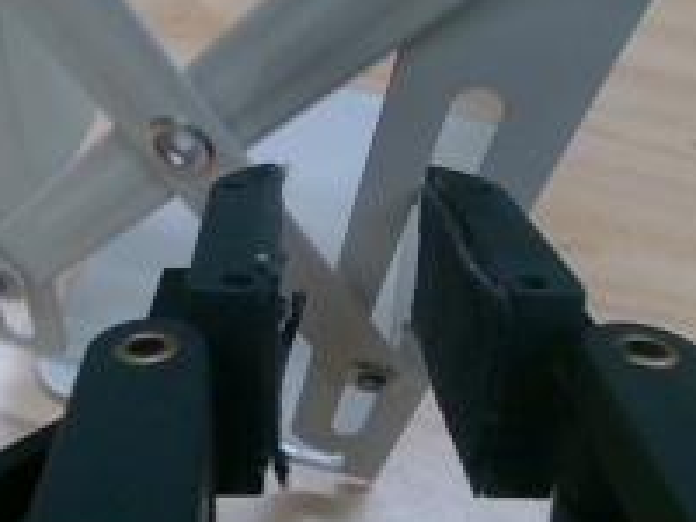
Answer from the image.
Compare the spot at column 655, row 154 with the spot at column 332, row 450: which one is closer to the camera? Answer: The spot at column 332, row 450.
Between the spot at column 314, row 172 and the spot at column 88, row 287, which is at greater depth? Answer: The spot at column 314, row 172.
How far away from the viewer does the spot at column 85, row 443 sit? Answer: Around 2.3 in.
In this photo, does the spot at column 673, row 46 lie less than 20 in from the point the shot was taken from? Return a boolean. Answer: True
